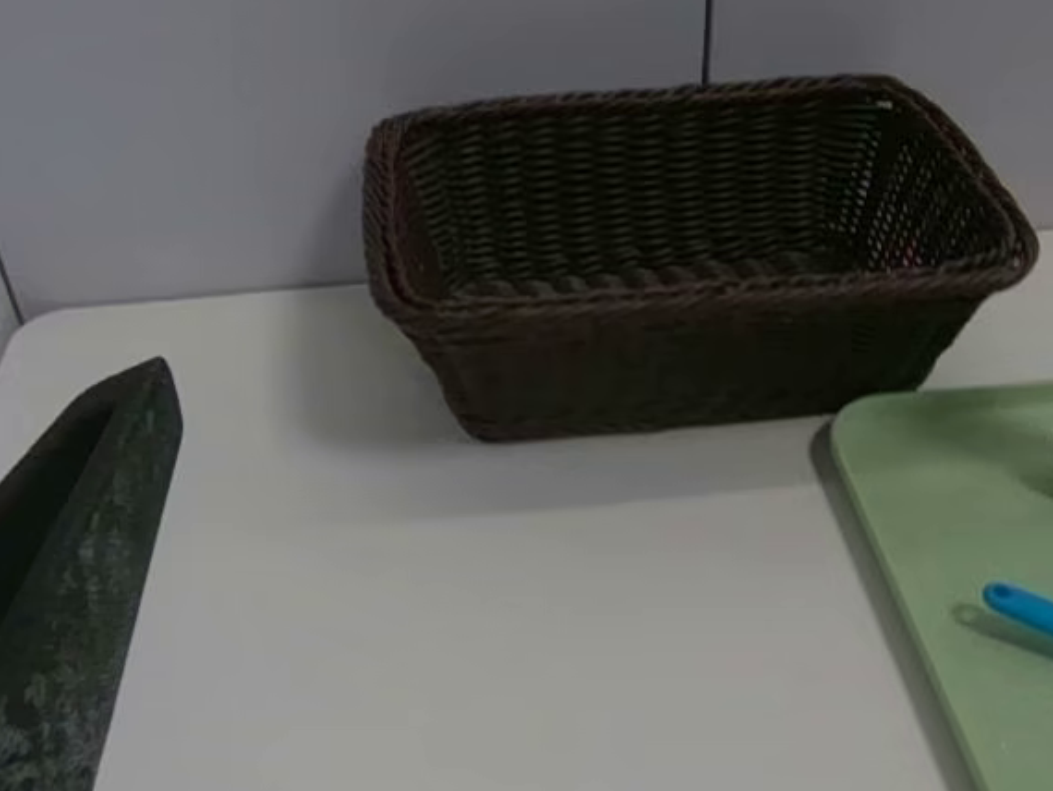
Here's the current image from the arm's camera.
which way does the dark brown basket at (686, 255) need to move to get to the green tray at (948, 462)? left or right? right
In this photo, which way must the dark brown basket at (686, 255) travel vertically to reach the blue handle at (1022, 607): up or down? down
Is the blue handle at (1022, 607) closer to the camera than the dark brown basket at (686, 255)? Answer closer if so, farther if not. closer
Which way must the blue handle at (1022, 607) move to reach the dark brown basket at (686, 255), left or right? left
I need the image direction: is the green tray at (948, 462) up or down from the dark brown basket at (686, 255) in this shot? down
